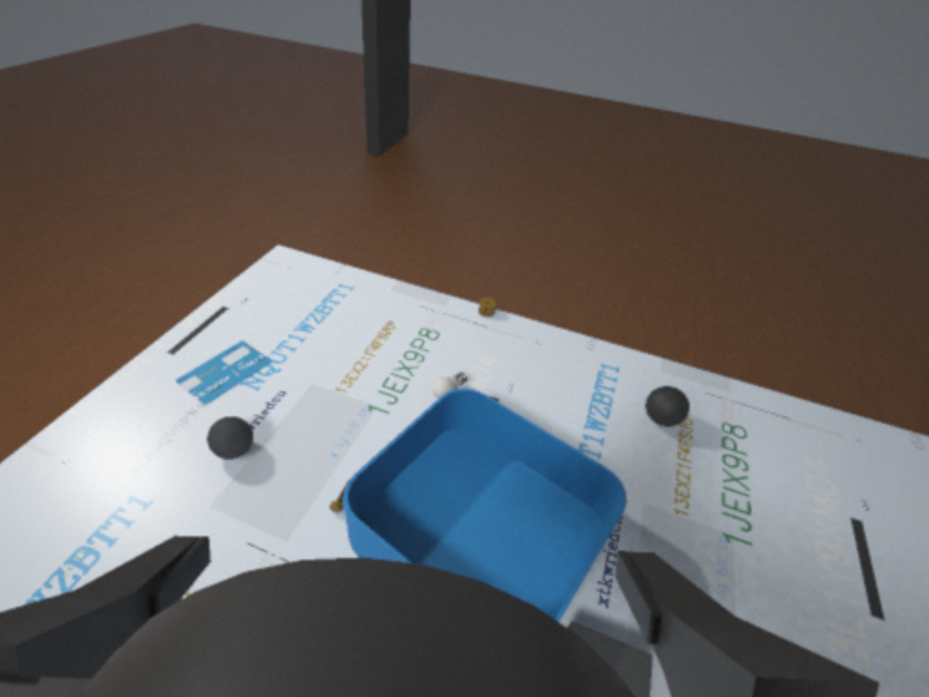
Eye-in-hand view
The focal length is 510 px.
the bin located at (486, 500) lateral offset from the fingertips: 36mm to the right
gripper advance to level with the ball located at (230, 437): 307mm
fingers to the bin forward along the tool axis: 310mm
